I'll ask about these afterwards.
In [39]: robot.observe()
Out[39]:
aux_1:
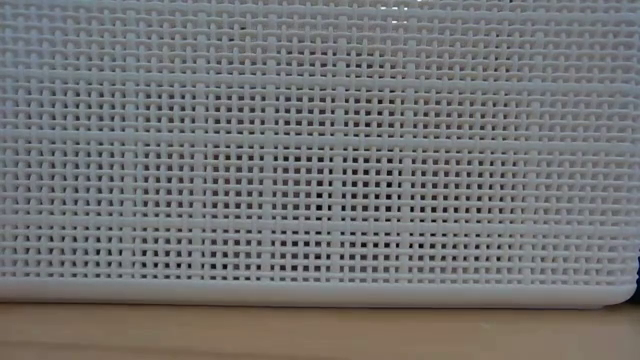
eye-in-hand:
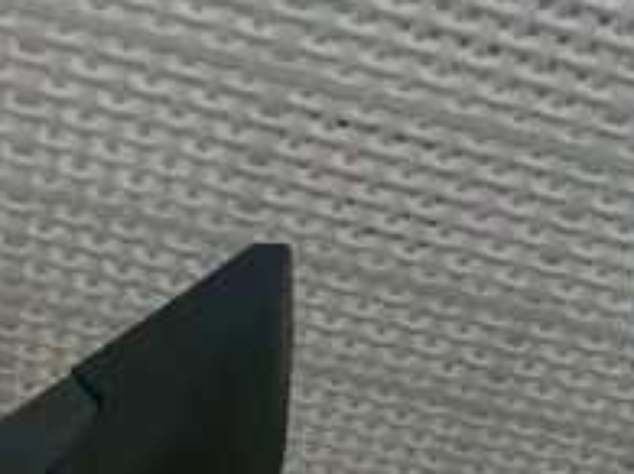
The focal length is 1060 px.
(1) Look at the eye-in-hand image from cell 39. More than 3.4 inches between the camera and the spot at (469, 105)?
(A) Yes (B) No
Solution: (A)
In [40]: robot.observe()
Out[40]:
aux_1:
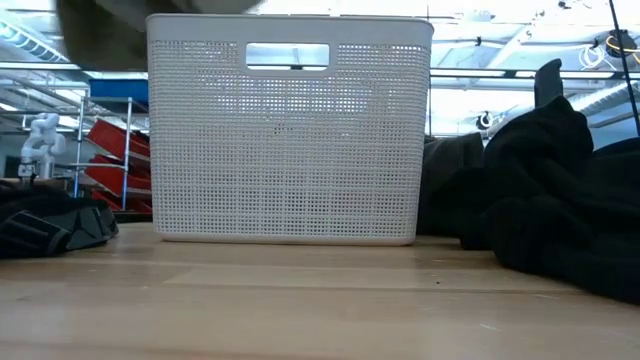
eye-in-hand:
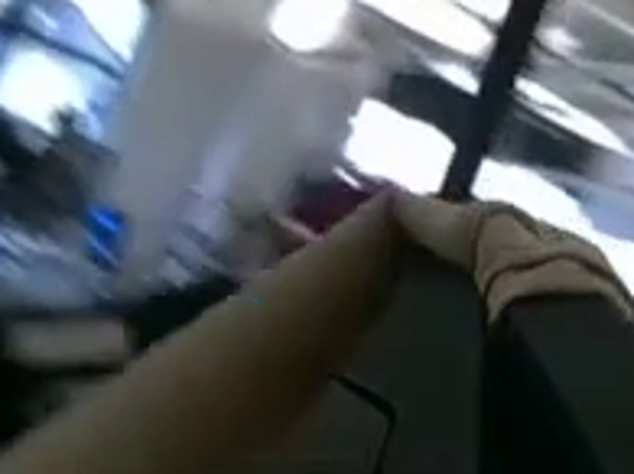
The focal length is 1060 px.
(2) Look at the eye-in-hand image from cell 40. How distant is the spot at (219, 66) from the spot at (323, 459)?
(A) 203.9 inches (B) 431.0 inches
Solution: (A)
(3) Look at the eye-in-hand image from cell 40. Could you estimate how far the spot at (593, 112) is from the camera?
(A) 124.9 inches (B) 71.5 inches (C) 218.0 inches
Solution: (C)
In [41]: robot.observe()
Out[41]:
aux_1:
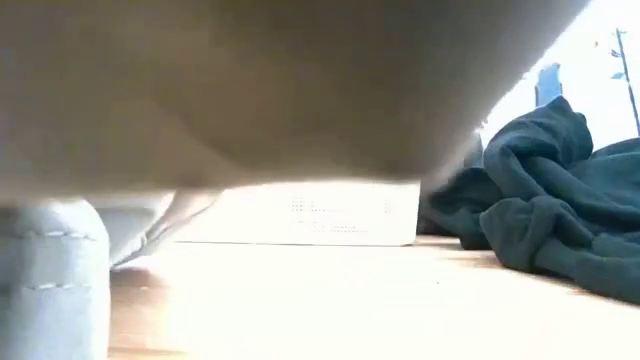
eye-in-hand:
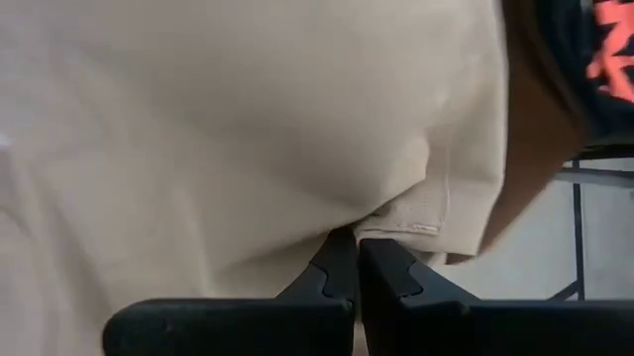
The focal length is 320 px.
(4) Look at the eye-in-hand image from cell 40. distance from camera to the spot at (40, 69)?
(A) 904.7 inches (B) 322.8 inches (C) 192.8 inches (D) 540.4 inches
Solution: (C)
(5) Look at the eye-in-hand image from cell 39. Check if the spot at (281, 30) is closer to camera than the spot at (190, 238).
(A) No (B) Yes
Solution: (B)
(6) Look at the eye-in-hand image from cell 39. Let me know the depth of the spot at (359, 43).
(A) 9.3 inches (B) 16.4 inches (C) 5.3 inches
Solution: (C)
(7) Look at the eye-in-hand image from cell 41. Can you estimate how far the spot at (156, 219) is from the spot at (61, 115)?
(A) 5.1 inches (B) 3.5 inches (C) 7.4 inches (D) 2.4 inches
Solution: (D)
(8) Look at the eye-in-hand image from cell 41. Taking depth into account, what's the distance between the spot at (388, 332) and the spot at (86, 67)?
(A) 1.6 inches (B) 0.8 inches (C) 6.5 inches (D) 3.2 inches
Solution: (C)
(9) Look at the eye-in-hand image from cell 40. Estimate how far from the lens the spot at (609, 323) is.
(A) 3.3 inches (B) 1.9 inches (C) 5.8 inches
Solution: (A)
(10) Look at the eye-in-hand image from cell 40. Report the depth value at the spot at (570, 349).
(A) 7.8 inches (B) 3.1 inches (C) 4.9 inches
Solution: (B)
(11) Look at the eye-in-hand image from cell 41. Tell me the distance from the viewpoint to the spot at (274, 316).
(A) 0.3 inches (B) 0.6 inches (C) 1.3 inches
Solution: (C)
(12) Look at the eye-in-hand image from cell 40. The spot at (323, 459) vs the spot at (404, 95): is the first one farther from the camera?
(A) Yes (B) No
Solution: (B)
